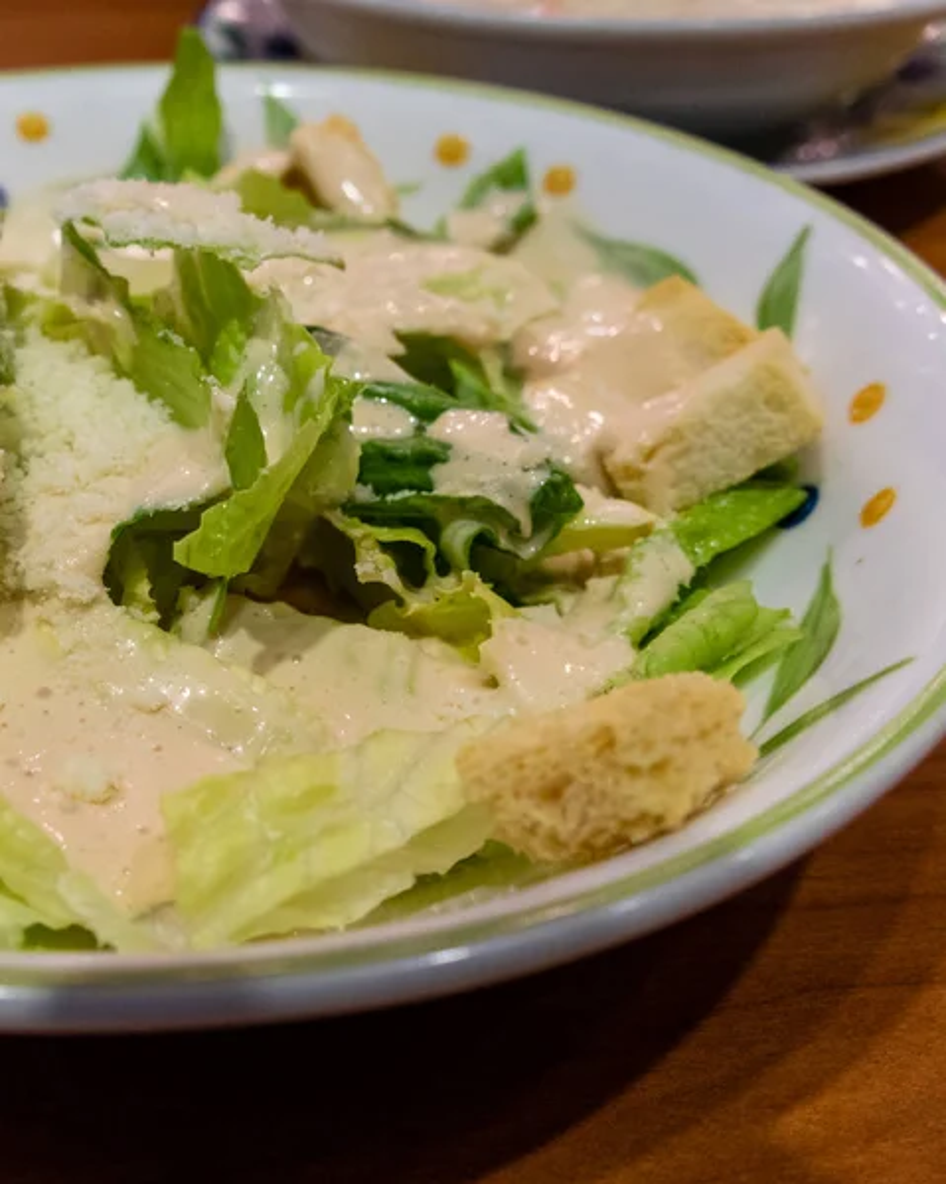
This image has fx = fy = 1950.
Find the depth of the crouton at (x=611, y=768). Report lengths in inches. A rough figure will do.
Maybe 9in.

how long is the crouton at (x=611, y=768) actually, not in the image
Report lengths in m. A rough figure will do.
Roughly 0.03m.

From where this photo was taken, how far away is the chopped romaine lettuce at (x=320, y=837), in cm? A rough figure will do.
The depth is 24cm.

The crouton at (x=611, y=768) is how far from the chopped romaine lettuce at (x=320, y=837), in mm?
They're about 37mm apart.

